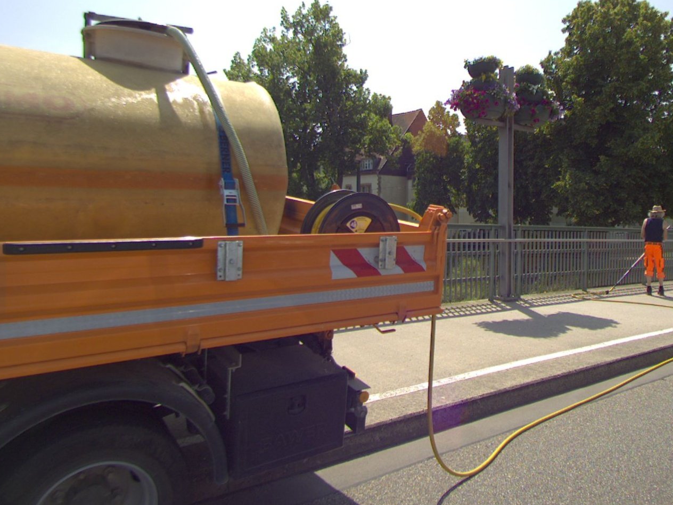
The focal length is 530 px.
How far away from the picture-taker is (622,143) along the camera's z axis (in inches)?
1063

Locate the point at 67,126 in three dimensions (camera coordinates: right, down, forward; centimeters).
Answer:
(-109, -50, 228)

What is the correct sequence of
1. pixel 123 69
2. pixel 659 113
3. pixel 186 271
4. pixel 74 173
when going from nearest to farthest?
pixel 186 271 < pixel 74 173 < pixel 123 69 < pixel 659 113

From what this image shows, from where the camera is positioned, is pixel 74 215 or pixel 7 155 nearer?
pixel 7 155

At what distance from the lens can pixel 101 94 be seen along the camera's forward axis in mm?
2417

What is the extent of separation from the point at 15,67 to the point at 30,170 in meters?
0.48

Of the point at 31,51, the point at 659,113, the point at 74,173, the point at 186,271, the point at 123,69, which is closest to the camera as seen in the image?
the point at 186,271

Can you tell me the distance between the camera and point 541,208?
112 ft

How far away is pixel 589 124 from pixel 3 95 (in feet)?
101

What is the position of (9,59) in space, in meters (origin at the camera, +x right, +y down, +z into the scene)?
(-1.36, -0.79, 2.37)

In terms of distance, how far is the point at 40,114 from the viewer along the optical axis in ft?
7.36

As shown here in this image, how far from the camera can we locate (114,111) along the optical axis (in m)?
2.41

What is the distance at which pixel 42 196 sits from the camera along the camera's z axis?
7.38ft

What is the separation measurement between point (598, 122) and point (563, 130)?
4.18 metres

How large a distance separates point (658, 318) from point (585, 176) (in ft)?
72.9

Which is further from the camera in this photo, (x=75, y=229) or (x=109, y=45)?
(x=109, y=45)

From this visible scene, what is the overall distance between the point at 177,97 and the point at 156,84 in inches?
4.7

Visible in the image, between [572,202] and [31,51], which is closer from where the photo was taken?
[31,51]

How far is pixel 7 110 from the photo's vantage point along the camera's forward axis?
219 cm

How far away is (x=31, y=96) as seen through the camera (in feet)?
7.40

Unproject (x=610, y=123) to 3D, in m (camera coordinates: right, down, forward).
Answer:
(17.13, -7.73, 30.97)

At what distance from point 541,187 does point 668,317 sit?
31.5 meters

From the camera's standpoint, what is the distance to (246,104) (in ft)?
9.20
